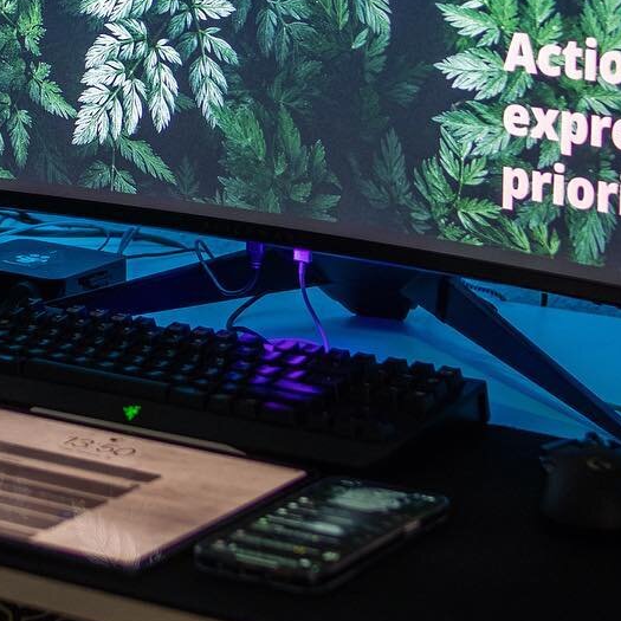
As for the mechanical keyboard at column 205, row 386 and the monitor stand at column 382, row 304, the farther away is the monitor stand.
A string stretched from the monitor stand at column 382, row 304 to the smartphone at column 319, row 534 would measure 0.5 m.
